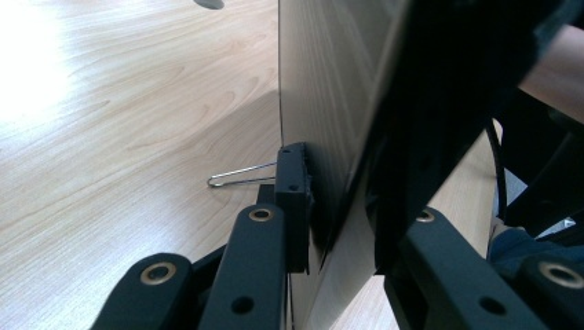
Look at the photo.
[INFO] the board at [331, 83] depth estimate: 71 mm
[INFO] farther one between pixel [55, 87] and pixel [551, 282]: pixel [55, 87]
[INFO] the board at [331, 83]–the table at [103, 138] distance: 263 mm
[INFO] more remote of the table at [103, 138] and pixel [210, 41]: pixel [210, 41]
